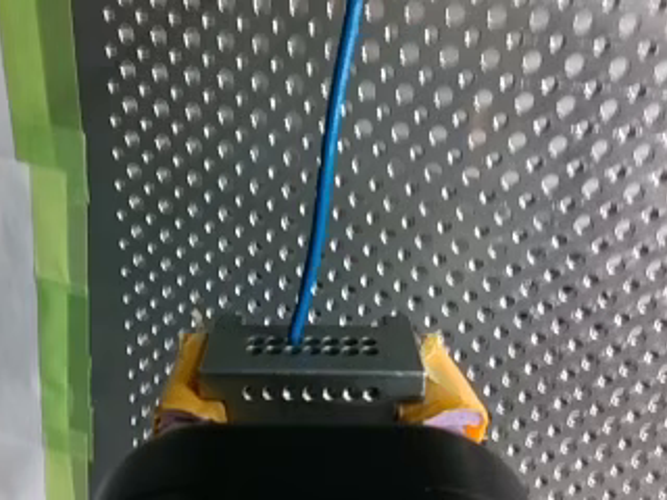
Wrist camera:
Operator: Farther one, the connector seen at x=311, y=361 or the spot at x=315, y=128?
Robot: spot at x=315, y=128
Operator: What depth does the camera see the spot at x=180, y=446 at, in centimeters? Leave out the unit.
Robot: 8
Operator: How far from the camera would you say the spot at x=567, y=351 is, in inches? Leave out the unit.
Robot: 14
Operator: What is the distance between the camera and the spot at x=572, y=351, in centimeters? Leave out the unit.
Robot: 36
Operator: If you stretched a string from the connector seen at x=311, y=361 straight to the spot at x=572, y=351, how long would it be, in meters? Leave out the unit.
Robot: 0.29
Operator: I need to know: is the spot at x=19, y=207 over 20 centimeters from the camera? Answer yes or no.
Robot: Yes.
